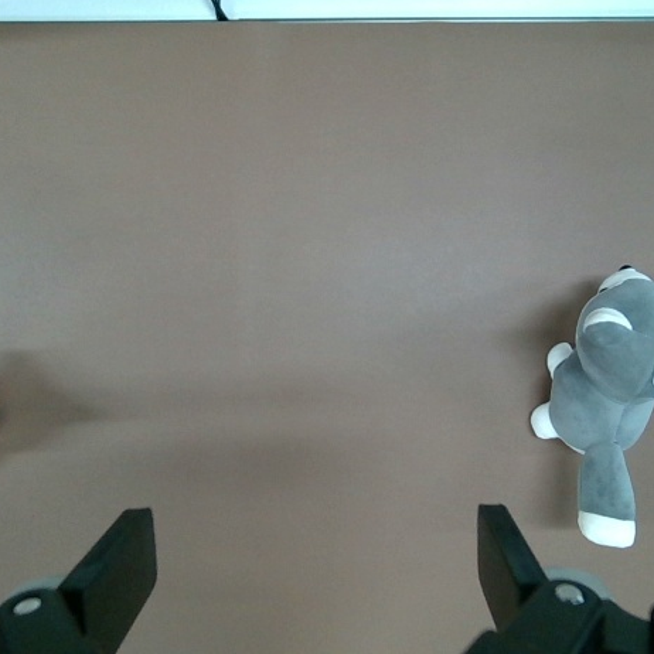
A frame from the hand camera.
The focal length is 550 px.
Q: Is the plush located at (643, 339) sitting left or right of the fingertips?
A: right
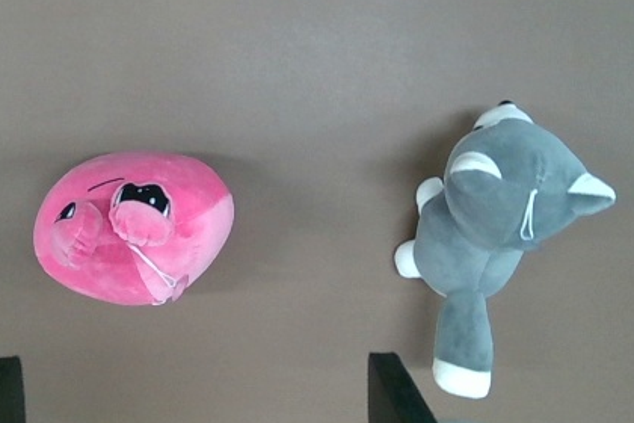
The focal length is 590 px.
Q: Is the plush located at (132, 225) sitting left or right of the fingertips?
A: left
